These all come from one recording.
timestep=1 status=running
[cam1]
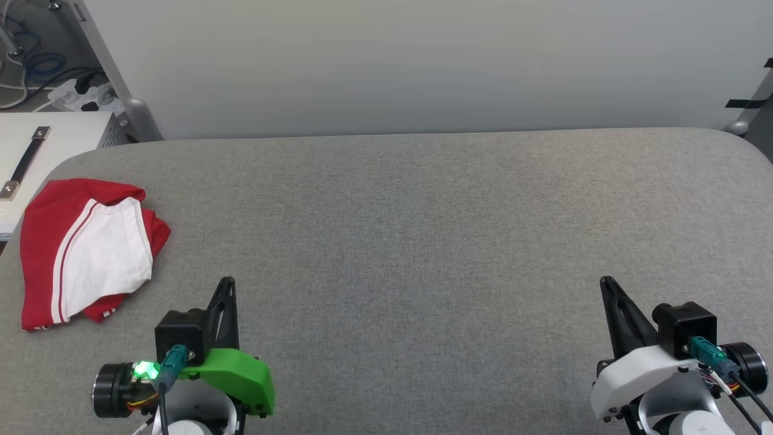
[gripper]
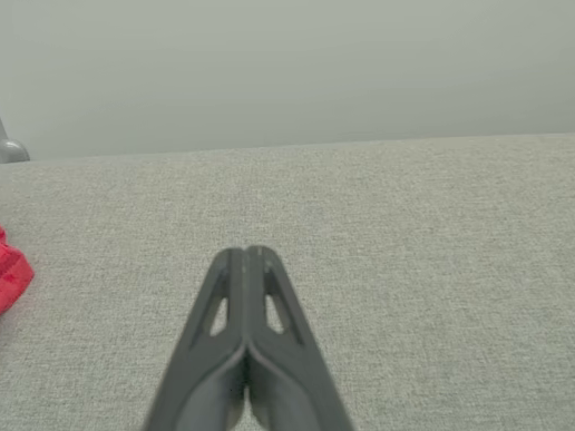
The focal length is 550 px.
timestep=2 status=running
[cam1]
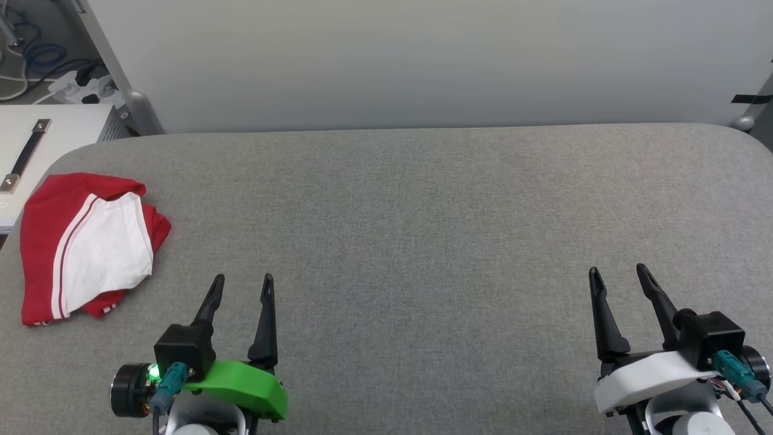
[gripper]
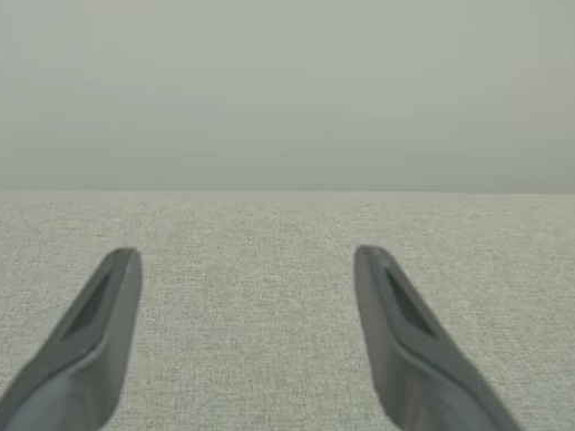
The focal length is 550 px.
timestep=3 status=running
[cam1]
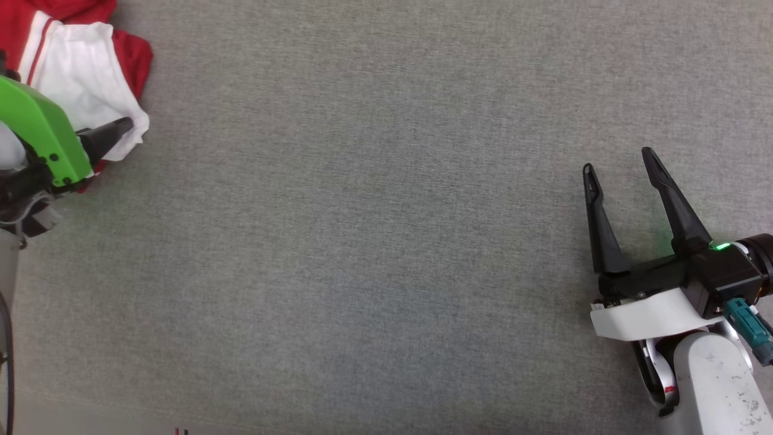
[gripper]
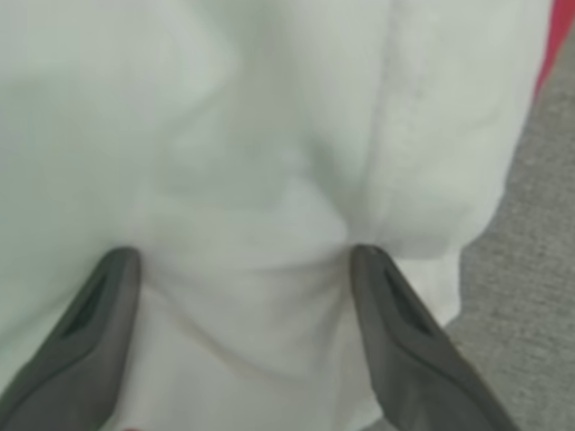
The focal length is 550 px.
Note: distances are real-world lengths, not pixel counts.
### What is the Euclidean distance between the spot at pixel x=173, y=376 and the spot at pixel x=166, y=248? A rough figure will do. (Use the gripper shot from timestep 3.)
2 centimetres

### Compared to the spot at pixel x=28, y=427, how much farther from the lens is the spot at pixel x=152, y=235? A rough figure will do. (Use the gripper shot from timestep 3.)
3 centimetres

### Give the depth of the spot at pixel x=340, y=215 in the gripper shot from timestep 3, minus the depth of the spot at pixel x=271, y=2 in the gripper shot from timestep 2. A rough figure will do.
-50 centimetres

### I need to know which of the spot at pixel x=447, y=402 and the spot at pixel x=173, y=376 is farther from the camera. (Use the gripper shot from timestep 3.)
the spot at pixel x=173, y=376

